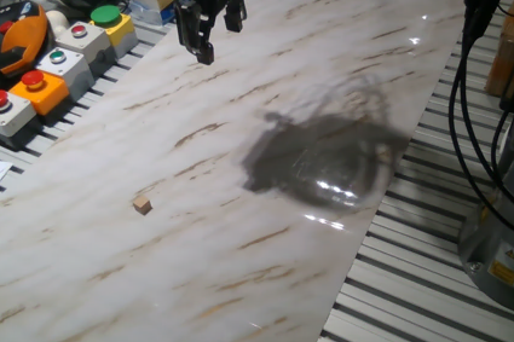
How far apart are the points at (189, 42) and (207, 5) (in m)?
0.057
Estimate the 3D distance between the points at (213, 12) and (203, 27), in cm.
2.4
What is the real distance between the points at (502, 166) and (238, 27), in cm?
44.0
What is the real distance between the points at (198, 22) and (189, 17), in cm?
4.2
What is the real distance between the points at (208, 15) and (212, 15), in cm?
0.5
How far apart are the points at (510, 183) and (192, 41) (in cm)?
45.7
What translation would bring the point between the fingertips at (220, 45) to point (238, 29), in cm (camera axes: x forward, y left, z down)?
2.0, -2.6, -2.9
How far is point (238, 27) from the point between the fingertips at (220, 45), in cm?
4.4
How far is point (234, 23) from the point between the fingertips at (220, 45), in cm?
4.4
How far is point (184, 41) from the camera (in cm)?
77.1
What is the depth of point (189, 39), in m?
0.770
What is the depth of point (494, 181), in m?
0.731
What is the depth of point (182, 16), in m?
0.741
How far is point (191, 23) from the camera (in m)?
0.741
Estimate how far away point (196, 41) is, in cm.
76.3
